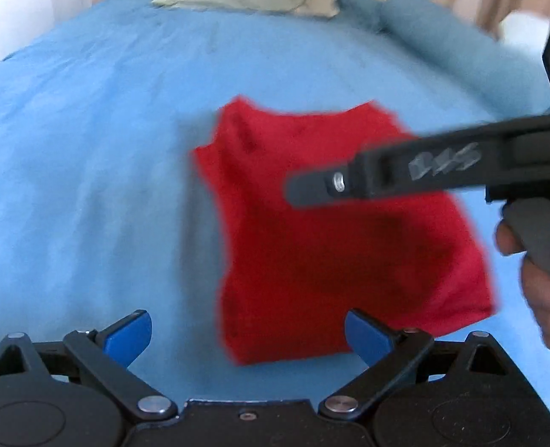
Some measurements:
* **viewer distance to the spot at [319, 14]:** 36.6 inches.
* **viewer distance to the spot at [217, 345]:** 6.3 inches.
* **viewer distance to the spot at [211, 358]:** 6.1 inches.
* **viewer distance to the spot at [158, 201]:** 8.7 inches.
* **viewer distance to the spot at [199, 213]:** 8.7 inches.
